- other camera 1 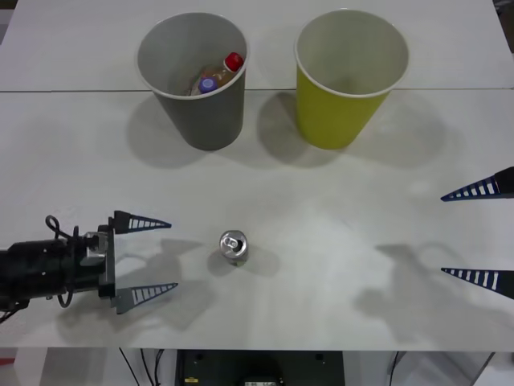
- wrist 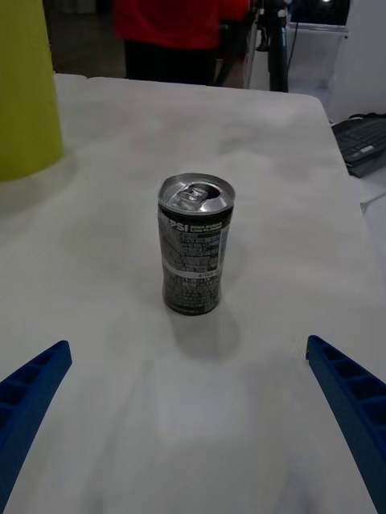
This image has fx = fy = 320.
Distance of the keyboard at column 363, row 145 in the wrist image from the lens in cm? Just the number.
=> 93.4
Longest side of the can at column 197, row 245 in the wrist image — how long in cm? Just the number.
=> 11.2
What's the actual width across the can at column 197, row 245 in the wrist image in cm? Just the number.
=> 4.8
